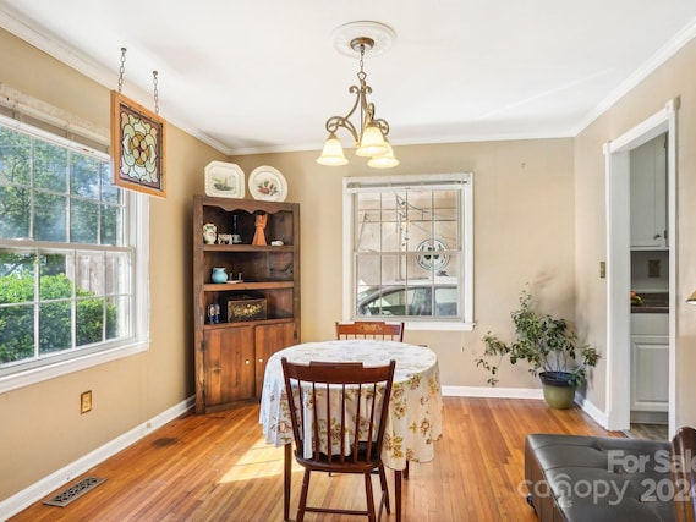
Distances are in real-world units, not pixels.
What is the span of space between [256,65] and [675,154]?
250cm

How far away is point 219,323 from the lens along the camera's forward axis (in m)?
3.85

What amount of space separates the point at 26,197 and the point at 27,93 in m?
0.55

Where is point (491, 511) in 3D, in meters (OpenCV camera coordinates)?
(0.74, 1.30, 2.23)

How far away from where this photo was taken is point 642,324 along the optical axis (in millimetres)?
3314

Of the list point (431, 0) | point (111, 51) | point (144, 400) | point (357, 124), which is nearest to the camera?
point (431, 0)

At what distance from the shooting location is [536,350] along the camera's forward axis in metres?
3.85

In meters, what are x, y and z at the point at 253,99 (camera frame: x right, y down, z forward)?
(-0.72, -1.23, 3.25)

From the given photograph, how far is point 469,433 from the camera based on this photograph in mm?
3267

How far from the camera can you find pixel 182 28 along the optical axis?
7.40 feet

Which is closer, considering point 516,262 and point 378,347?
point 378,347

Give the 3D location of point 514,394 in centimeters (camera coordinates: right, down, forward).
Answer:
(160, 128, 413)

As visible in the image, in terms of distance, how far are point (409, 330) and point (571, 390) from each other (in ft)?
4.94

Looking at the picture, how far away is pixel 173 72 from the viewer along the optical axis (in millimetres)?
2780

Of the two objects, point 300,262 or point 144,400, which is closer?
point 144,400

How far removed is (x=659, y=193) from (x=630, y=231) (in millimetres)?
386

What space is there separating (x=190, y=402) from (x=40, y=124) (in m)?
2.58

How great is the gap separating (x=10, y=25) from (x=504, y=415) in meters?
4.22

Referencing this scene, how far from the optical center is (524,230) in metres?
4.14

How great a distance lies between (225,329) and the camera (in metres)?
3.78

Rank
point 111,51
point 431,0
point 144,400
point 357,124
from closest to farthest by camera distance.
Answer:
point 431,0 < point 111,51 < point 144,400 < point 357,124

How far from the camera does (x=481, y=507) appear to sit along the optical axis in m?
2.26

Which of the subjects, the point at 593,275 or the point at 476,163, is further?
the point at 476,163
